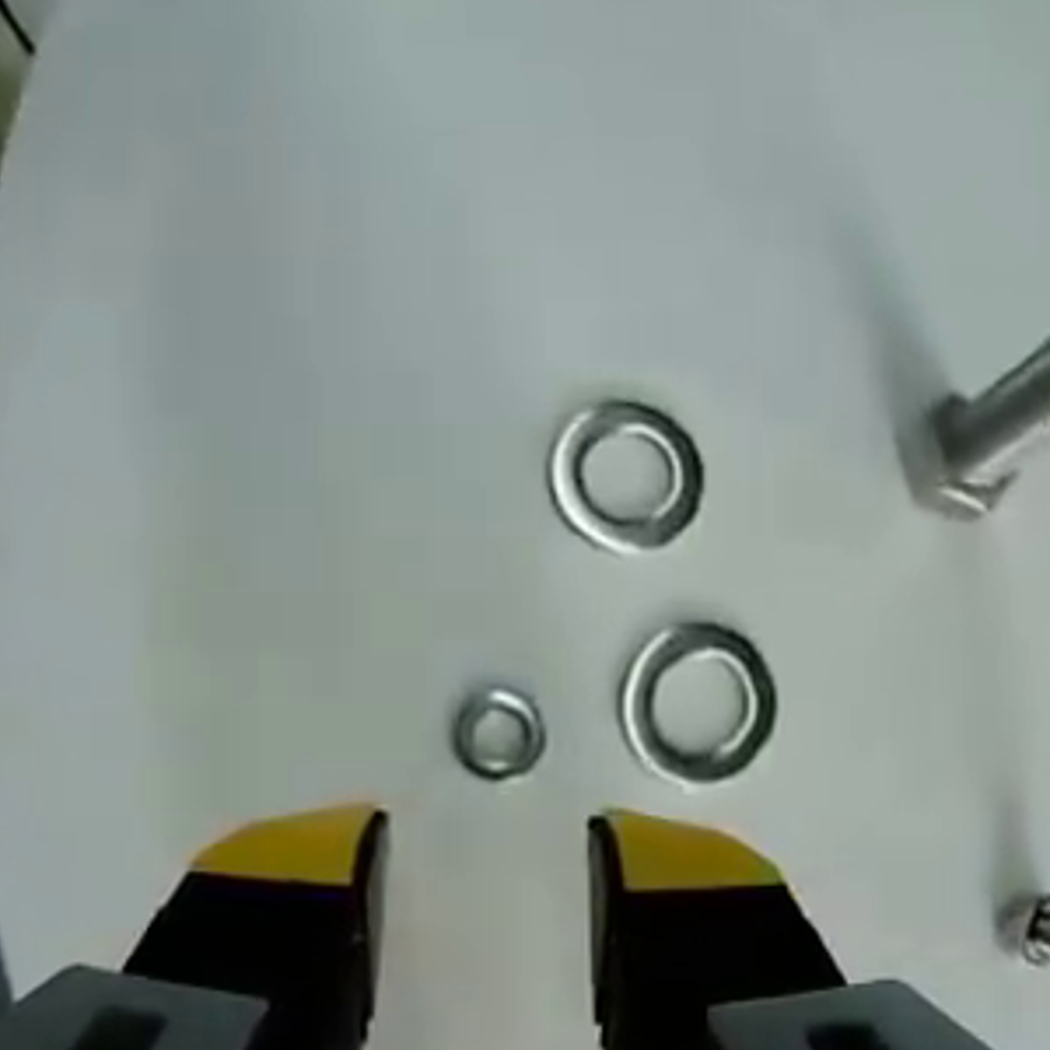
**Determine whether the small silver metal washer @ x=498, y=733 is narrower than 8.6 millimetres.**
No.

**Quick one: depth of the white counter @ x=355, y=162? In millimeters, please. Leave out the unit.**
198

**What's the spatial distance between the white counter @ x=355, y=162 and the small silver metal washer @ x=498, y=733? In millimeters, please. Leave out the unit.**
158

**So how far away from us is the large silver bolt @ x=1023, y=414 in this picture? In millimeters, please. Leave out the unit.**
123

